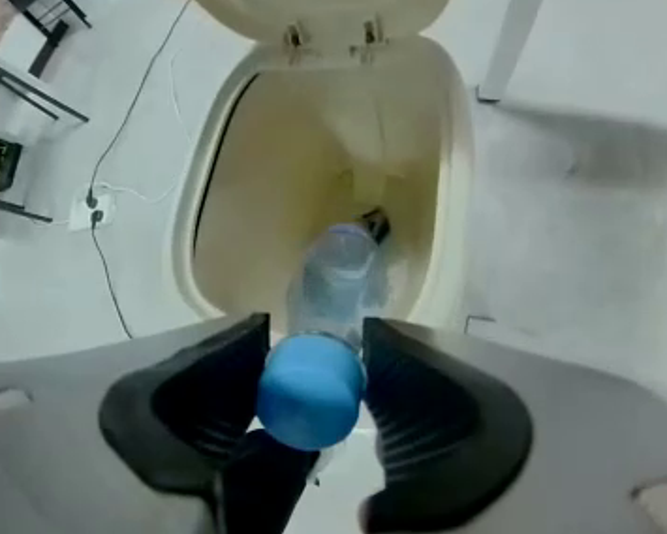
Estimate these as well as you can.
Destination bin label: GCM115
Prompt: Figure out the depth difference between the spot at pixel column 149, row 328 and the closer spot at pixel column 568, row 258
No need to be exact.
Response: 196 millimetres

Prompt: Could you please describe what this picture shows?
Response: A gripper with black fingers holds a clear bottle with a blue cap over an open, cream-coloured bin on a pale floor, with a white power strip and cables nearby.

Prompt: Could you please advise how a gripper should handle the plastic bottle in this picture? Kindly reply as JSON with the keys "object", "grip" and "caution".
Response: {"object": "clear plastic bottle", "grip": "hold it gently but firmly from both sides", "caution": "avoid squeezing too hard, as thin plastic can crumple"}

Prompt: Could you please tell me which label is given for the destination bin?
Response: The destination bin label is GCM115.

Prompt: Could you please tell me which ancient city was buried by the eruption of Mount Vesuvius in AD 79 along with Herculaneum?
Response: Pompeii was buried along with Herculaneum by that eruption.

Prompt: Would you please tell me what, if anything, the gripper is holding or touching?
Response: The gripper is holding a plastic bottle with a blue cap between its black fingers.

Prompt: Is the blue cap at column 310, row 392 less than 200 millimetres away from where the picture was taken? (yes/no)
Response: yes

